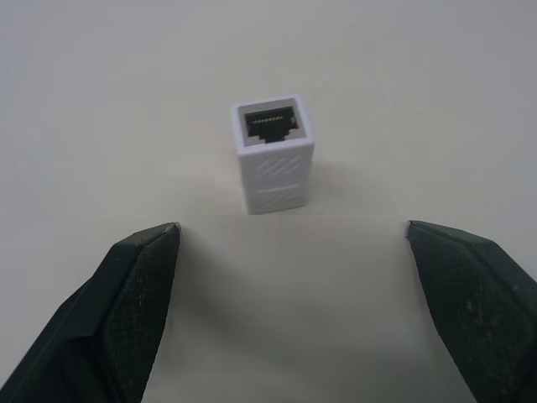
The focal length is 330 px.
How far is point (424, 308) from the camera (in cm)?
9.5
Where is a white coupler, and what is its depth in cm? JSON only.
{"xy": [273, 152], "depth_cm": 8.2}
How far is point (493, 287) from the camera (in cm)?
6.3
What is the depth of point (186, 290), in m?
0.096
